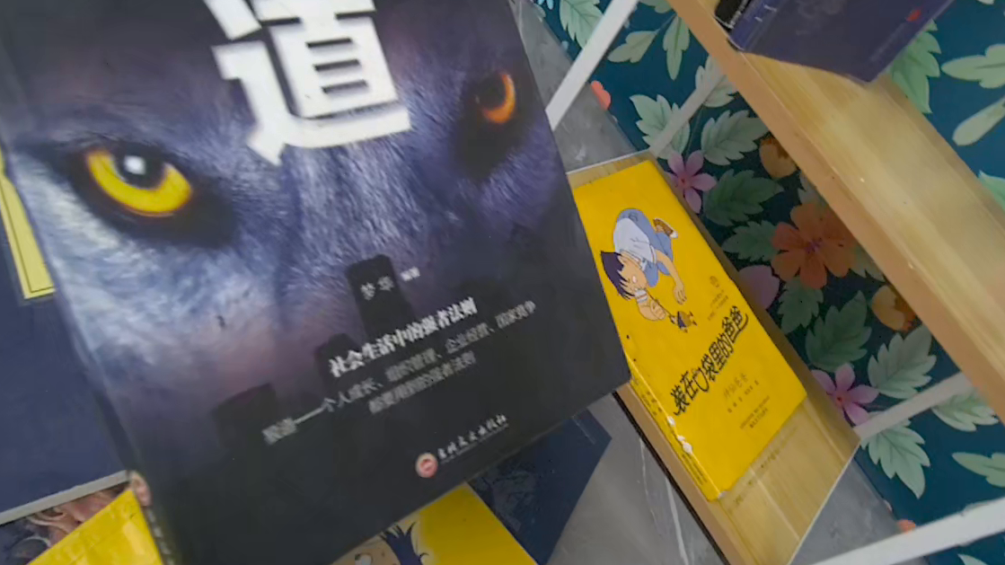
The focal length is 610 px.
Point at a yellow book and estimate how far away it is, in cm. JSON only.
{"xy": [719, 387], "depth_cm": 41.1}
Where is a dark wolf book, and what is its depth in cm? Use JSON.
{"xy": [252, 69], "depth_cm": 15.4}
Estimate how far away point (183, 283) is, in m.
0.14
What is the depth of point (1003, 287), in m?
0.31
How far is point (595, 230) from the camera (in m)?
0.43
